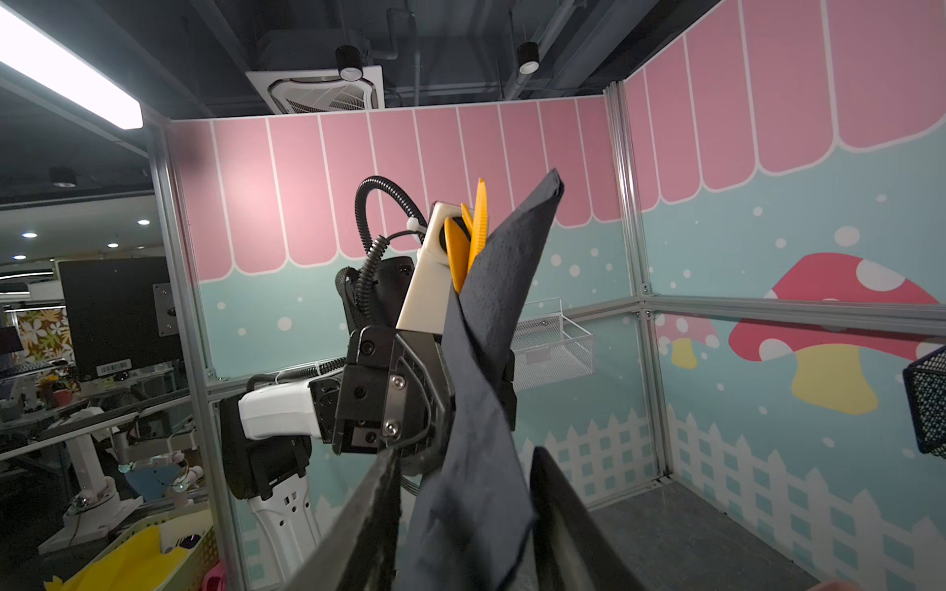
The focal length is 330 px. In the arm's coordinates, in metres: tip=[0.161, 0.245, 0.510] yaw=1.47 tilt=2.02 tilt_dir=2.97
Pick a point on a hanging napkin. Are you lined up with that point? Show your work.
Hanging napkin: at (491, 358)
Spot straight below the gripper: (463, 495)
Error right in the image ≈ 0.013 m
Error up in the image ≈ 0.011 m
Image right, in the arm's axes = (cos(yaw), sin(yaw)) = (cos(1.47), sin(1.47)) = (0.101, 0.995)
Image up, in the arm's axes = (-sin(yaw), cos(yaw)) = (-0.995, 0.101)
Move = error right * image right + error up * image up = 0.013 * (0.101, 0.995) + 0.011 * (-0.995, 0.101) = (-0.010, 0.014) m
New position = tip + move = (0.161, 0.245) + (-0.010, 0.014) = (0.151, 0.259) m
Length of the move = sqrt((-0.010)^2 + 0.014^2) = 0.017 m
Lined up (within 0.02 m)? 0.017 < 0.02, so yes
